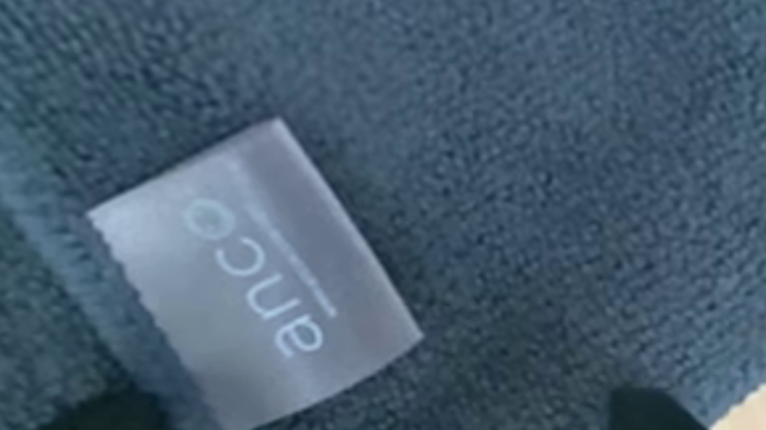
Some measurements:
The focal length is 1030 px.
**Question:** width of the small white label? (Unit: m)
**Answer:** 0.019 metres

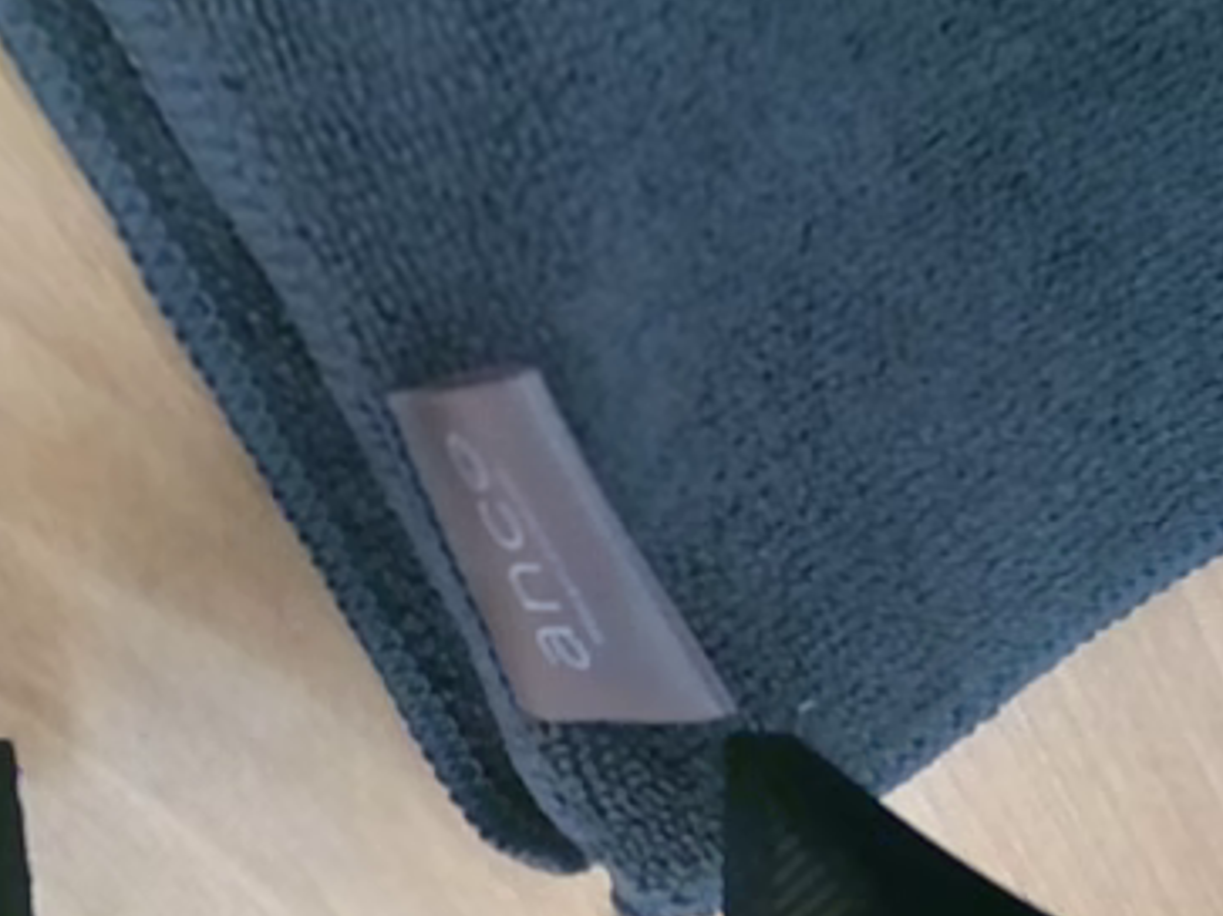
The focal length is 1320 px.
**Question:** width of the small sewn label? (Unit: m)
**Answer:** 0.017 metres

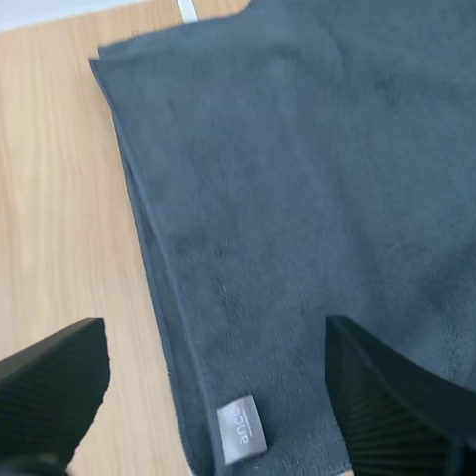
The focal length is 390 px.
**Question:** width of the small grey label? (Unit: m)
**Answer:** 0.027 metres

